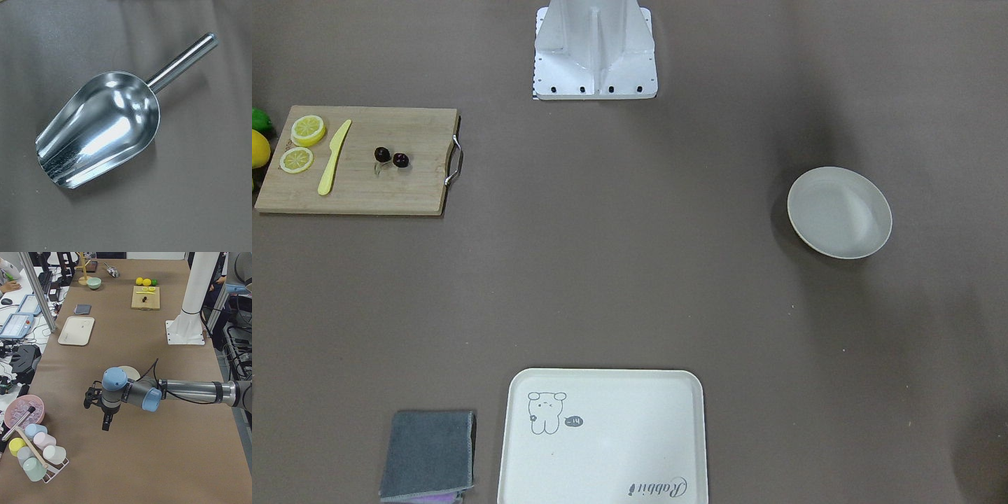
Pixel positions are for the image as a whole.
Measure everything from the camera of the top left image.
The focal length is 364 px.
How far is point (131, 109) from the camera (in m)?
0.416
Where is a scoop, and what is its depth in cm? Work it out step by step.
Location: (102, 127)
Endpoints: (45, 170), (216, 38)
Size in pixels = sqrt((216 - 45)**2 + (170 - 38)**2) = 216 px
Physical size ~ 24.1 cm
Depth = focal length * physical size / size in pixels = 364 * 24.1 / 216 = 40.6 cm
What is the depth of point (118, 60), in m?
0.454
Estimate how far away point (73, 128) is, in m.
0.411
